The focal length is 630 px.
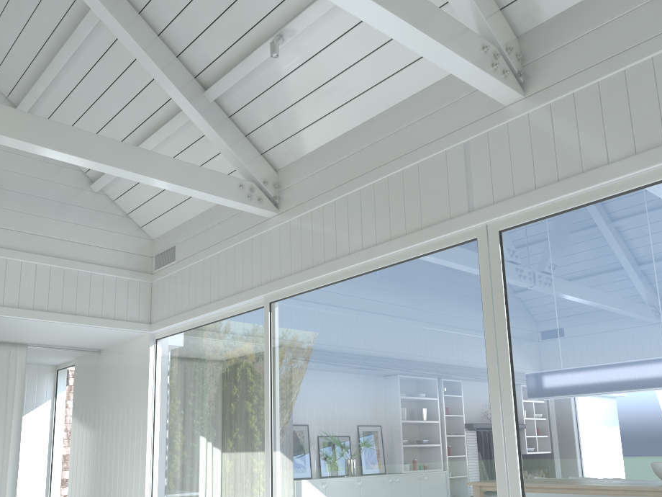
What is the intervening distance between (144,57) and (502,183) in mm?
2874

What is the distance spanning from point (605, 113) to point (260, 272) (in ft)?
9.93

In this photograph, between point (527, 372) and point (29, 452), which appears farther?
point (29, 452)

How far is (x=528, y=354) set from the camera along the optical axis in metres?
3.45

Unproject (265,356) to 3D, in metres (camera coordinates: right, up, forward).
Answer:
(-0.54, -0.90, 5.20)

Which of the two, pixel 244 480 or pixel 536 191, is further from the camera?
pixel 244 480

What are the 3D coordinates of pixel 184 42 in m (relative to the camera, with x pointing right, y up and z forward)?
(-1.12, 1.55, 5.01)

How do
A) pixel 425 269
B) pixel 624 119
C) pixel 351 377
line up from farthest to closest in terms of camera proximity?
pixel 351 377
pixel 425 269
pixel 624 119

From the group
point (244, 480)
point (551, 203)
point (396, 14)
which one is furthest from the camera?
point (244, 480)

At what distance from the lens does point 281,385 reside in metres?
5.00

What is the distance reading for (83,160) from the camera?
4353 mm

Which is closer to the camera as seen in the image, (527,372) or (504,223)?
(527,372)

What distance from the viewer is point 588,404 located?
3.15 metres

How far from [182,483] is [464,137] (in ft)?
13.7

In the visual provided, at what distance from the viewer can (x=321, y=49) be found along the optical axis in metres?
4.53

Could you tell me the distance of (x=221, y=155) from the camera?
224 inches

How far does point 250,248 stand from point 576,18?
313cm

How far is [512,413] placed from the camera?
3.43 meters

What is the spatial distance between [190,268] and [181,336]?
0.71 meters

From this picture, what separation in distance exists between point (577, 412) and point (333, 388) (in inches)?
72.9

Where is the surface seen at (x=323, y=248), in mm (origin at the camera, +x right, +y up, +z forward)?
(-59, -6, 4883)

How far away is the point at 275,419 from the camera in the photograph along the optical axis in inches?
196

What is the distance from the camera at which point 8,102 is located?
6.44 metres
